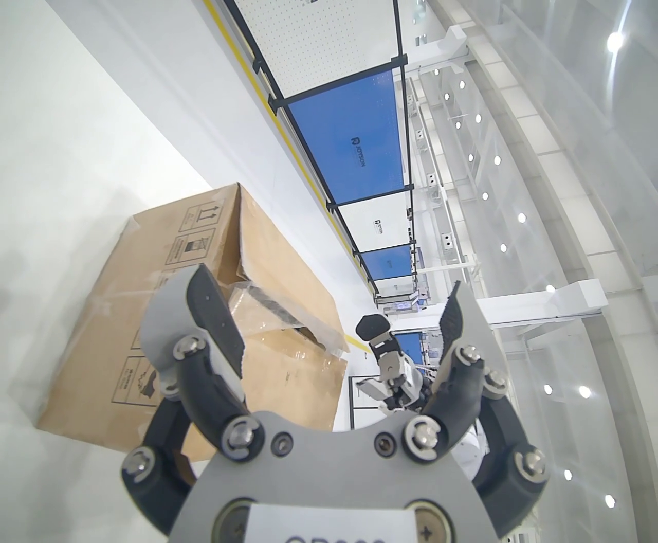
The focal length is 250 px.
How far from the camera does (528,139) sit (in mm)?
4650

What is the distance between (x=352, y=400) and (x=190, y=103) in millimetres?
3205

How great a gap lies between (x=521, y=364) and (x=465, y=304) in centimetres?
724.5

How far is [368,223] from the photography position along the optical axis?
3.457 meters

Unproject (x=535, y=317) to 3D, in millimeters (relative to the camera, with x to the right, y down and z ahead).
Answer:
(4110, 934, 4832)

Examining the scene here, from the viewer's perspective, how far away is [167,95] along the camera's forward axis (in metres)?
1.054

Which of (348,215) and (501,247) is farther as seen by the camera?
(501,247)

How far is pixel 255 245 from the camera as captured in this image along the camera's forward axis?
0.248 m

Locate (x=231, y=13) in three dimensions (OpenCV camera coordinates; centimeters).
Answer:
(-66.9, -168.7, 147.1)

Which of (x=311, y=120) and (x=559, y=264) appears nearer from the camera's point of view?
(x=311, y=120)

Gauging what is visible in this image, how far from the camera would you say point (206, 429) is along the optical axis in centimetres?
6.3

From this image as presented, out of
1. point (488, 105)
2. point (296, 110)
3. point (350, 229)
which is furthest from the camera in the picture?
point (488, 105)

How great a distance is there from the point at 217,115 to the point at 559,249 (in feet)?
20.515

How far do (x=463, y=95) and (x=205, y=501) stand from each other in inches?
319.92

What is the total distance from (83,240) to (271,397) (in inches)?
10.19

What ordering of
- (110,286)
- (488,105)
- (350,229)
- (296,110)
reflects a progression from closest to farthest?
(110,286) < (296,110) < (350,229) < (488,105)

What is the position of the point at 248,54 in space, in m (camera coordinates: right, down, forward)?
(-0.626, -1.594, 1.708)

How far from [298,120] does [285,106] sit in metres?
0.161

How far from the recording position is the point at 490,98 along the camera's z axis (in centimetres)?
545.4

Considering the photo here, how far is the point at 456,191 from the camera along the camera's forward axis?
6.533 m

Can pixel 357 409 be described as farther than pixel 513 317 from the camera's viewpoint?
No

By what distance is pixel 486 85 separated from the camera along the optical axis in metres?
5.455

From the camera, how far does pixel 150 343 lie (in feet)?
0.254
